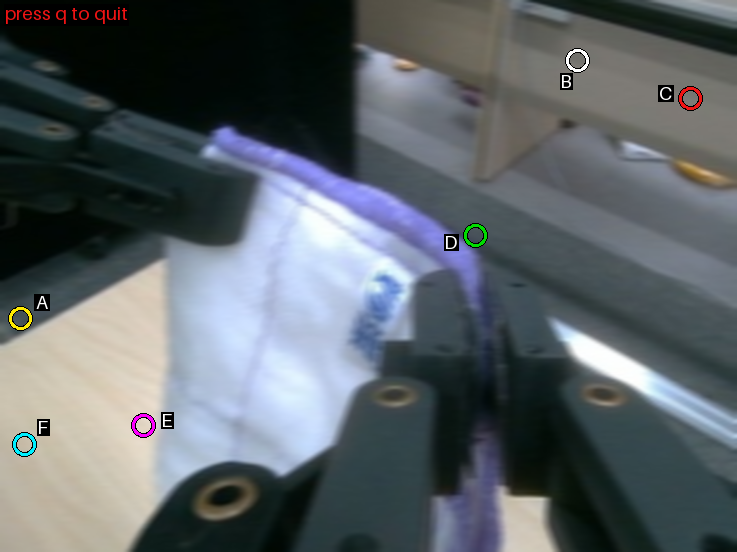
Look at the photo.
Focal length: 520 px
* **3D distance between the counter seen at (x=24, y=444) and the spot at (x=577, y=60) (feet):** 4.7
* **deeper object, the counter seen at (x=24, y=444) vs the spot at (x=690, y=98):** spot at (x=690, y=98)
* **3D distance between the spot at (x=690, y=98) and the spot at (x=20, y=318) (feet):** 5.8
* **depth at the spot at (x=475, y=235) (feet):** 5.2
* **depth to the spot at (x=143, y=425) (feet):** 1.5
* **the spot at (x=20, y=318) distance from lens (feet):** 4.4
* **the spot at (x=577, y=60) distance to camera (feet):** 4.5
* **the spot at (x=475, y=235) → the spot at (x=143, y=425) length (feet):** 4.2
